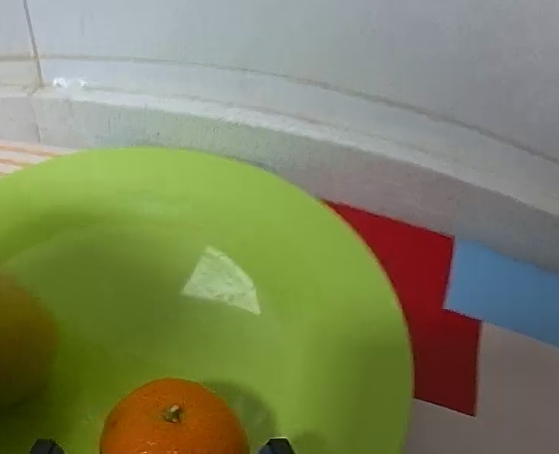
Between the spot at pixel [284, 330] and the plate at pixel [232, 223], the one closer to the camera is the spot at pixel [284, 330].
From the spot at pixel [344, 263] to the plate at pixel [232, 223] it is 5.2 cm.
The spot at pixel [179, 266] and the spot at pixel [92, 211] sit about 5.2 cm from each other.
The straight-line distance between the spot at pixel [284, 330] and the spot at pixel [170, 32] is 15.0 cm.
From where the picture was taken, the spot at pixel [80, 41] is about 22.8 cm away.
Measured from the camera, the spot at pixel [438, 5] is 17.9 cm away.
